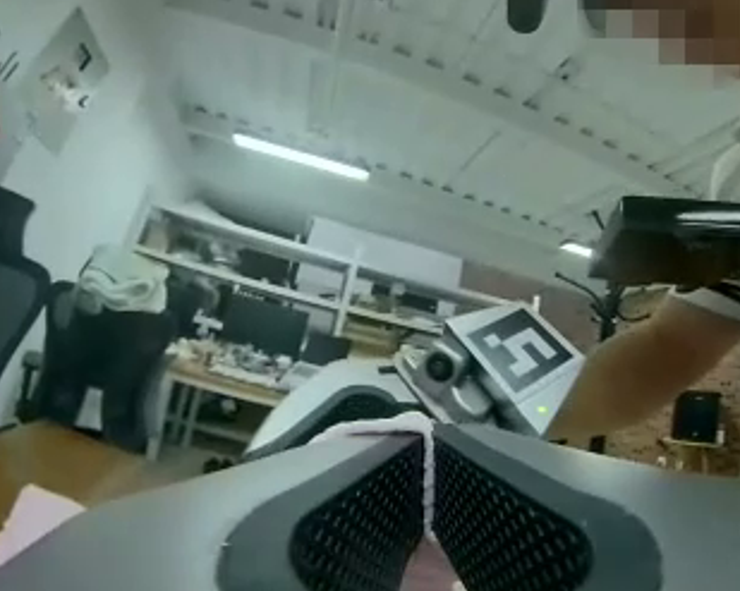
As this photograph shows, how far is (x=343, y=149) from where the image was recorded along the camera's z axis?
11.072 feet

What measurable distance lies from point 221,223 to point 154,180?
30.35 inches

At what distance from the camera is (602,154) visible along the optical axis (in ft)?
7.17

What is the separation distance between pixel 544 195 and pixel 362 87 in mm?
2044

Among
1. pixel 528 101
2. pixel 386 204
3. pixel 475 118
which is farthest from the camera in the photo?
pixel 386 204

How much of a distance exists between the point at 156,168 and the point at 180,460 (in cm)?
246.8

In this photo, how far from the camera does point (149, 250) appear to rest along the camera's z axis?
298.7 centimetres

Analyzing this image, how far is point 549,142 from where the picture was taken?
84.06 inches

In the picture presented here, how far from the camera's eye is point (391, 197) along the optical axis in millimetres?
3880

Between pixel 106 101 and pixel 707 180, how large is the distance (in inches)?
174.45

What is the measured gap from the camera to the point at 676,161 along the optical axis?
207.6cm

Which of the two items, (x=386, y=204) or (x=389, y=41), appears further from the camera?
(x=386, y=204)

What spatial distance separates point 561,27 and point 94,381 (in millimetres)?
2732

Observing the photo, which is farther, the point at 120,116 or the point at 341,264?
the point at 341,264

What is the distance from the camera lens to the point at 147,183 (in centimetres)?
292.2

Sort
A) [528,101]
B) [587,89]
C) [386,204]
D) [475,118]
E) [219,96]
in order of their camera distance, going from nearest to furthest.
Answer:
[587,89] < [528,101] < [475,118] < [219,96] < [386,204]

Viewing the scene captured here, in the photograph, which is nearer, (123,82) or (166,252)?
(123,82)

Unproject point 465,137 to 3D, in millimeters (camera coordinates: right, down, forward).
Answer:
(769, -1279, 2664)

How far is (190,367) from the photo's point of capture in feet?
6.92

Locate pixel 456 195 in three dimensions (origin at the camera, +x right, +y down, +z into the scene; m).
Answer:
(0.925, -1.077, 3.692)

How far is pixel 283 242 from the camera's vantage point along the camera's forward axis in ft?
10.67

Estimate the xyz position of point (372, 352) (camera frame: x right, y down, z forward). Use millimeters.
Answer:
(18, 519, 3269)

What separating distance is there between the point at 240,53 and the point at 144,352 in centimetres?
224.0
